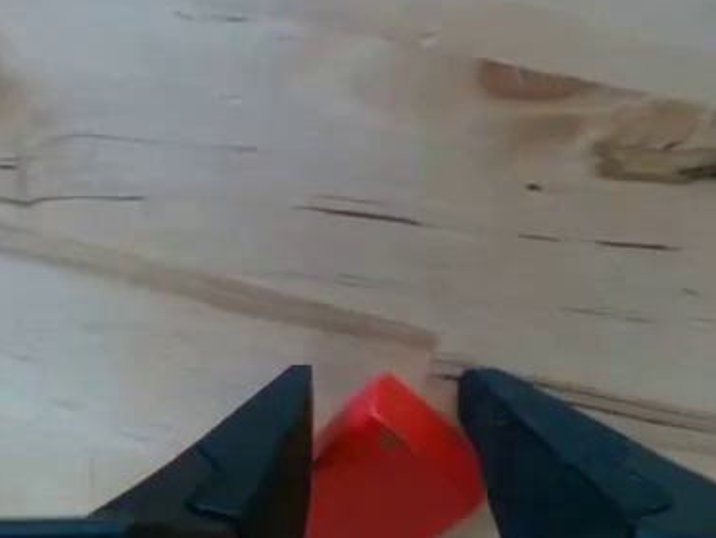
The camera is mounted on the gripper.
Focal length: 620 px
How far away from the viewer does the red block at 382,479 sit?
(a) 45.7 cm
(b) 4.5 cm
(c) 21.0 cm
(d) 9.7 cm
d

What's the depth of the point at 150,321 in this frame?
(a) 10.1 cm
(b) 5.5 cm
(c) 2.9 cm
a

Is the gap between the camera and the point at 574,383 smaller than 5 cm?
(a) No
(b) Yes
a

